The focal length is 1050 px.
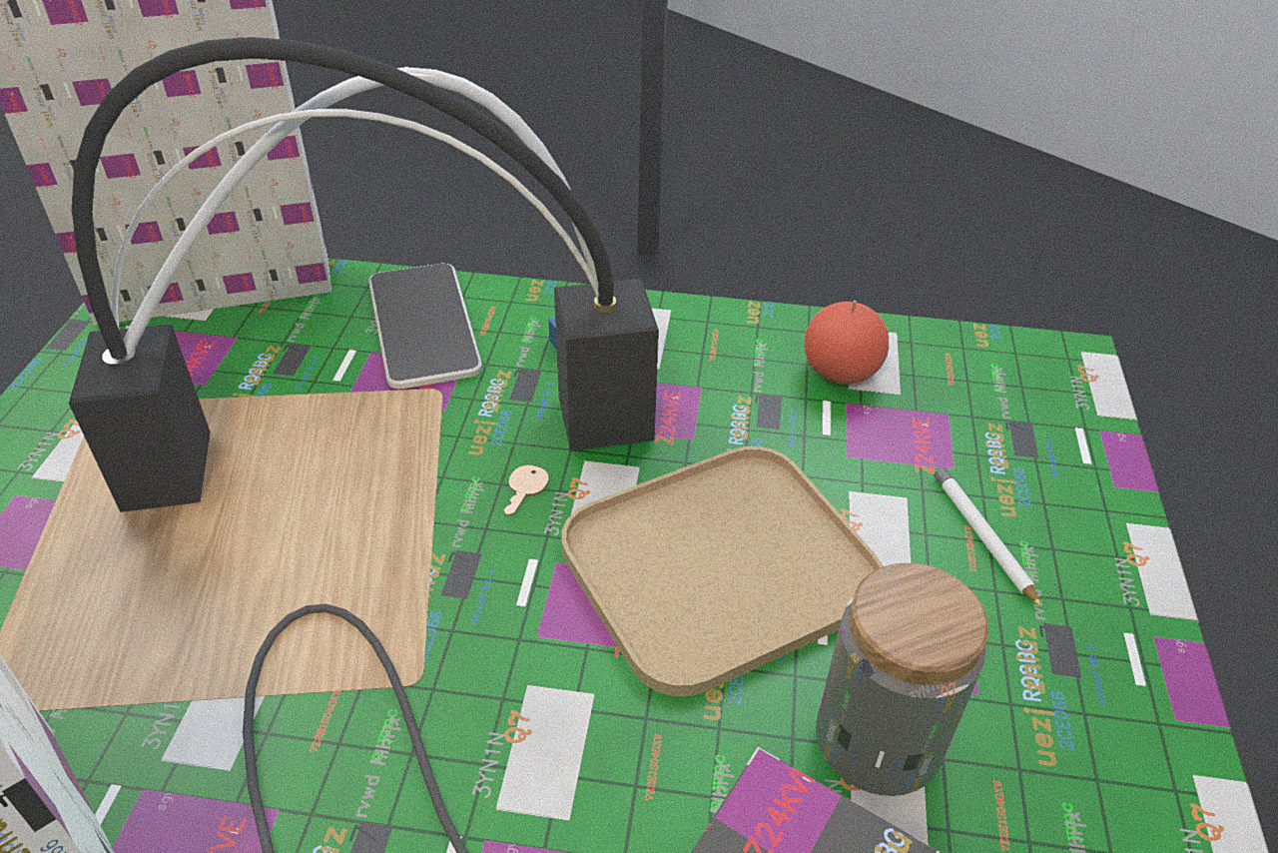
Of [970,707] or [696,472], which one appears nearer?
[970,707]

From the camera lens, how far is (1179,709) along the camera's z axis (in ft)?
2.099

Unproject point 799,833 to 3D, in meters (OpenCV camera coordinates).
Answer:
(0.055, 0.140, 0.361)

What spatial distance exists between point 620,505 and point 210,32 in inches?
17.90

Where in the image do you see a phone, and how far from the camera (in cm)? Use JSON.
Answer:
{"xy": [423, 326], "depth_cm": 88.8}

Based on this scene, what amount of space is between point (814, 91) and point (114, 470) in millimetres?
2552

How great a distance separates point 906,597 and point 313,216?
1.953 feet

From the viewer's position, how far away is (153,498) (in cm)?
73.4

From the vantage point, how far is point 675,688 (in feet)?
2.080

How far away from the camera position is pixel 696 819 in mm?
583

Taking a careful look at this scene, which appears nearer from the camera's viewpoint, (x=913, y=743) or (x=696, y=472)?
(x=913, y=743)

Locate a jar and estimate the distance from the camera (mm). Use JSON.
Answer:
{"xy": [901, 677], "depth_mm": 519}

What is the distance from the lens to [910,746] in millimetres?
552

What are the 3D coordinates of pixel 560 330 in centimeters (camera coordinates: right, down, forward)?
(-5.6, -6.9, 74.7)

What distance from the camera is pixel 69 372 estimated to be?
0.849 m

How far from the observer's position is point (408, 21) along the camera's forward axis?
3213mm

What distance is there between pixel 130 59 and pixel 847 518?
0.614m

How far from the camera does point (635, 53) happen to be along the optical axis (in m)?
3.077

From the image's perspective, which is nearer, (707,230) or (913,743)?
(913,743)
